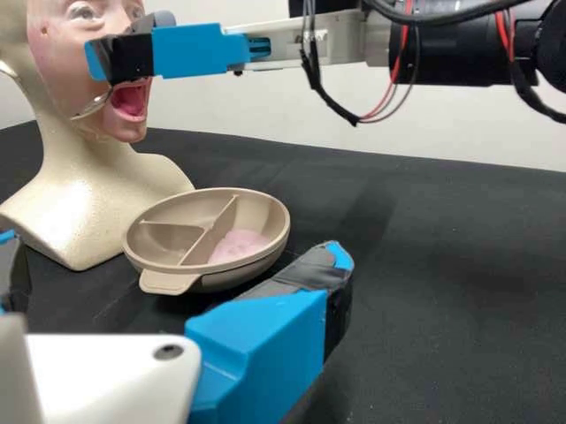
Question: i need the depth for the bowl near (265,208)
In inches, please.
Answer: 17.5 inches

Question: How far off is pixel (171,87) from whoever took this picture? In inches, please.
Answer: 30.3 inches

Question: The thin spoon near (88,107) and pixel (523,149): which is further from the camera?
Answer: pixel (523,149)

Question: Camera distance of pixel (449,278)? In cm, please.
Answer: 37.0 centimeters

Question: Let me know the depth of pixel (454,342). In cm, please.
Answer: 31.0 centimeters

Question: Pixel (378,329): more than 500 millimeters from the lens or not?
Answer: no

